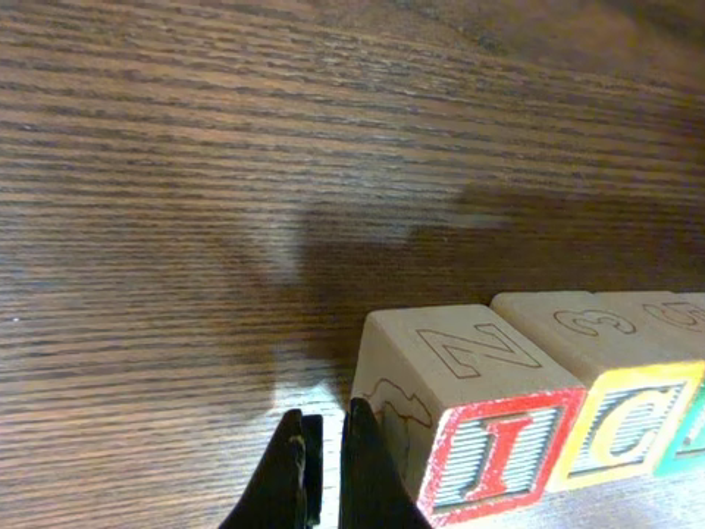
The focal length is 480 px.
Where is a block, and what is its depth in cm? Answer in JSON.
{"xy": [475, 397], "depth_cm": 7.7}
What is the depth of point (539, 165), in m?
0.098
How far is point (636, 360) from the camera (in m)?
0.089
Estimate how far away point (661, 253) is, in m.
0.121
